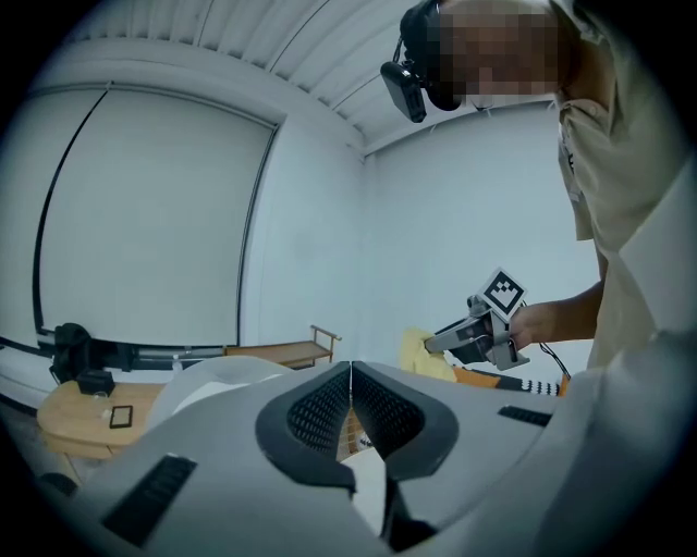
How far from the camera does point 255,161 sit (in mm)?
1127

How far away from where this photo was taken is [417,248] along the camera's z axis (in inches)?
53.30

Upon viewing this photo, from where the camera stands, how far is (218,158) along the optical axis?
3.011 ft

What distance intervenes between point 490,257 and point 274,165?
5.856 ft

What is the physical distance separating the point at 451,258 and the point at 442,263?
0.080m

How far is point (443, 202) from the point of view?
121.1 centimetres

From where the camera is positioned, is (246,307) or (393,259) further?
(393,259)

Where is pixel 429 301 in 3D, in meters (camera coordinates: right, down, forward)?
(0.655, 0.196, 1.244)

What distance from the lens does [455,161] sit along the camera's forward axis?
1.129m

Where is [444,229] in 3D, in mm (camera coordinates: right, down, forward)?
(784, -398, 1201)

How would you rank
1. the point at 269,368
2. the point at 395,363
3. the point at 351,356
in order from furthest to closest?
the point at 351,356 → the point at 395,363 → the point at 269,368

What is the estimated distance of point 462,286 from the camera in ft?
3.558

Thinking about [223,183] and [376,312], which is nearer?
[223,183]

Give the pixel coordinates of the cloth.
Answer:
[416,351]

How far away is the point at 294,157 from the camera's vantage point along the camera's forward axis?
121.4cm

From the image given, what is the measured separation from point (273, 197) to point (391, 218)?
1.085 meters

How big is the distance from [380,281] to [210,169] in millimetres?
1754

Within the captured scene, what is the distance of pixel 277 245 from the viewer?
117.3cm
